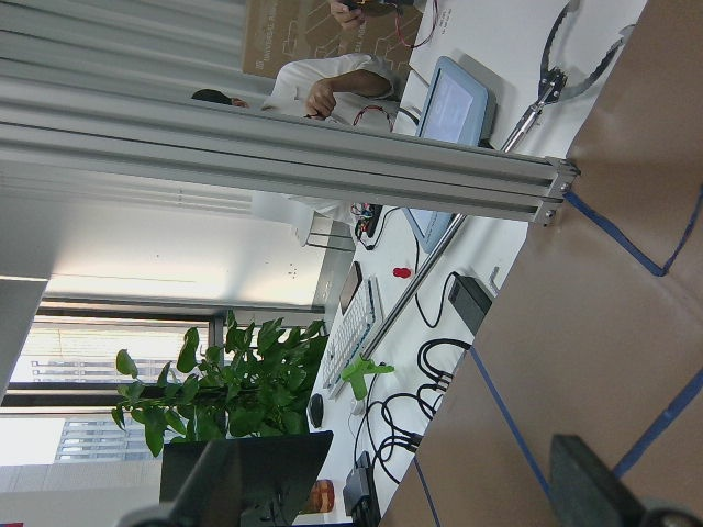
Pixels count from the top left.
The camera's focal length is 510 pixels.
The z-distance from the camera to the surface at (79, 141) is 38.4 centimeters.
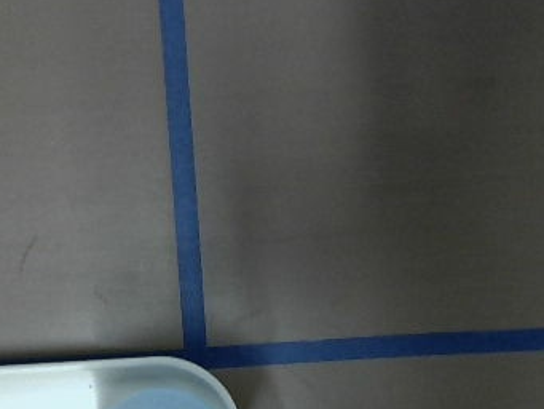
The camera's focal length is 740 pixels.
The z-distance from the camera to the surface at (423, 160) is 31.4 centimeters.
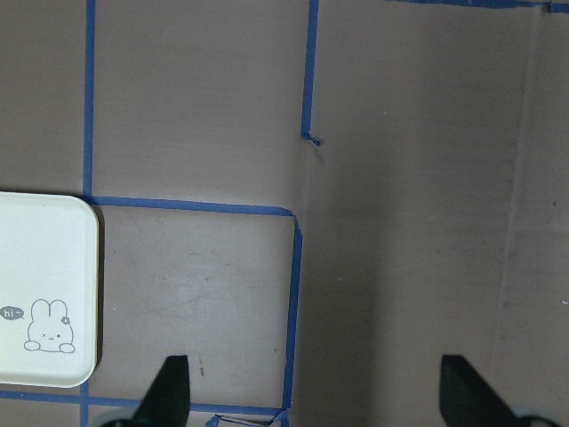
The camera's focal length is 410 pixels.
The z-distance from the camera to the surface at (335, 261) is 47.5 centimeters.
